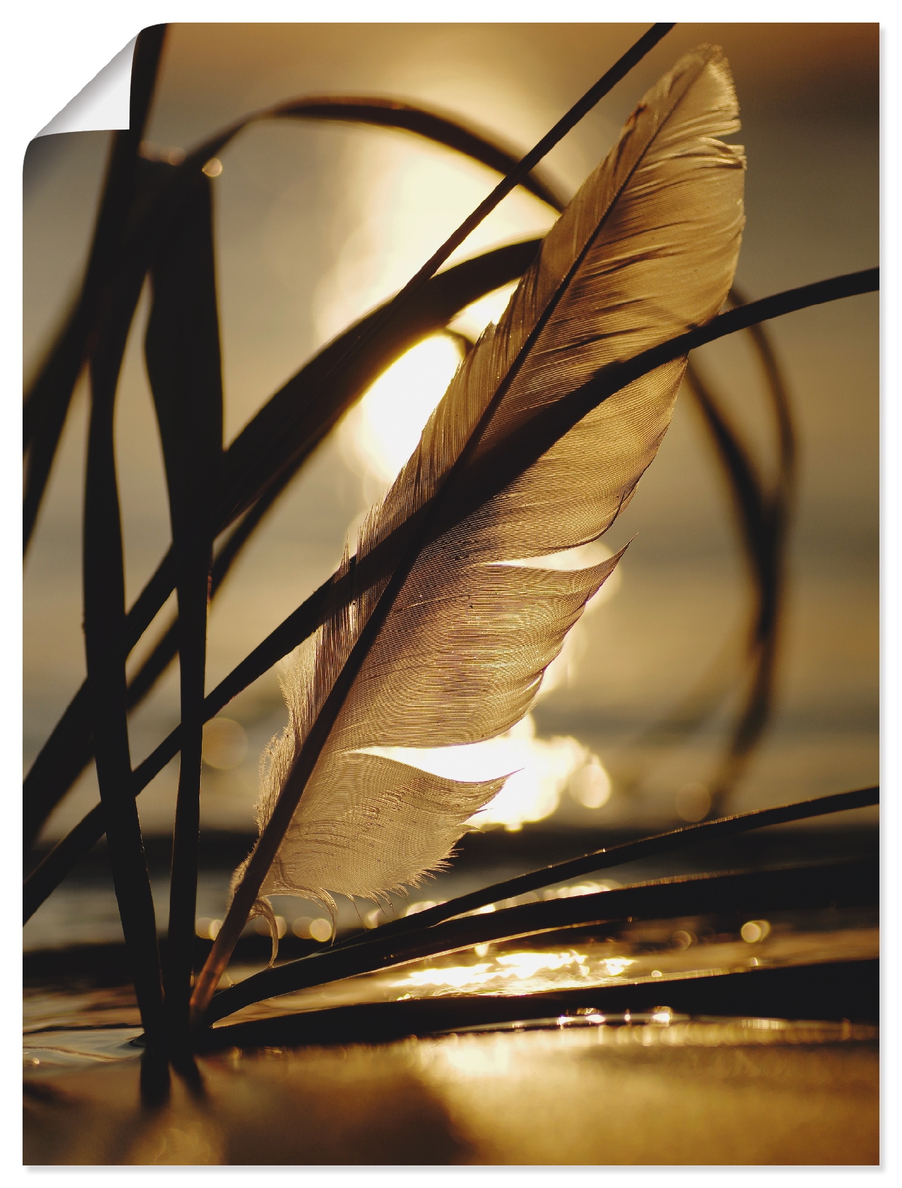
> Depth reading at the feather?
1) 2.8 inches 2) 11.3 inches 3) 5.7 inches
3) 5.7 inches
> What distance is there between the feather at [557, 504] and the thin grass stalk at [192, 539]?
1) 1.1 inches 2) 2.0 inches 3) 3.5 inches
2) 2.0 inches
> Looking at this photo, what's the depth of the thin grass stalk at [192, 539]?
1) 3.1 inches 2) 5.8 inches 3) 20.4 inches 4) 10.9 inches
2) 5.8 inches
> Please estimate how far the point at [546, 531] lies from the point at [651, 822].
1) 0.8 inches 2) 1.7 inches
2) 1.7 inches
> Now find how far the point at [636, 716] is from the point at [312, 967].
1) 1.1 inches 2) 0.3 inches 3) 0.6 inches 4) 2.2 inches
4) 2.2 inches
